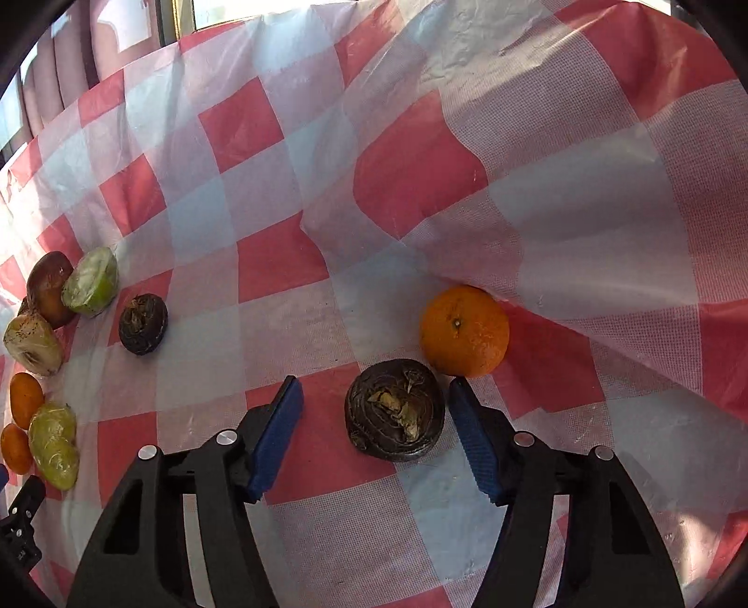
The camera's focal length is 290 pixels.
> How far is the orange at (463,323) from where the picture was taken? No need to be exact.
About 11 centimeters.
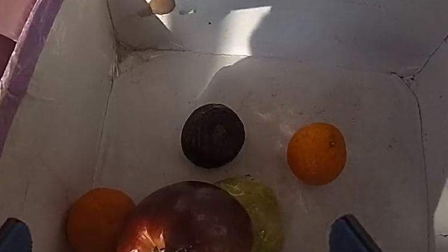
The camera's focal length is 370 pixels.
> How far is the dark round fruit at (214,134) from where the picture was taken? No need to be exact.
About 22 centimeters.
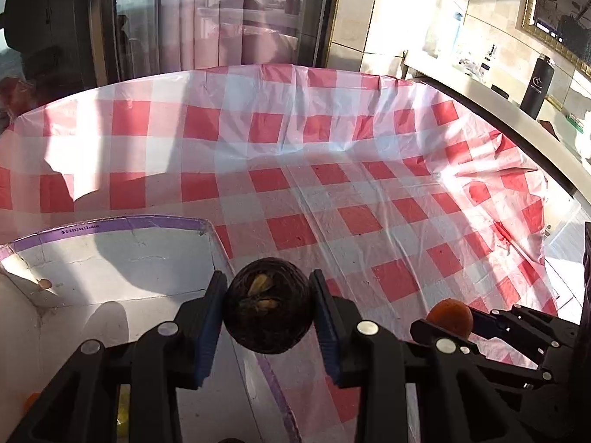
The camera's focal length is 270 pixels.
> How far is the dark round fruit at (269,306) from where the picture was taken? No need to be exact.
About 10 centimeters.
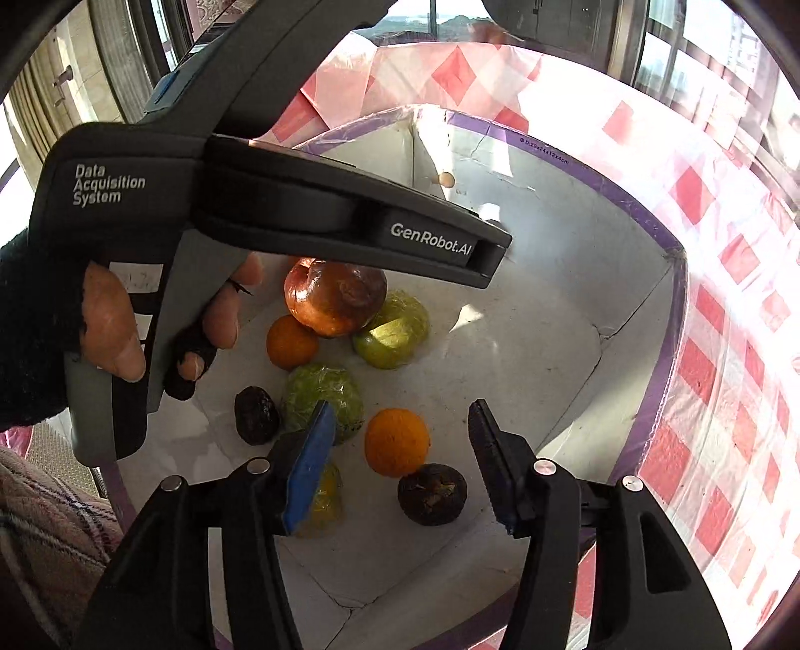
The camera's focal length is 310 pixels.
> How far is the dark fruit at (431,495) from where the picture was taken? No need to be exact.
About 16 centimeters.
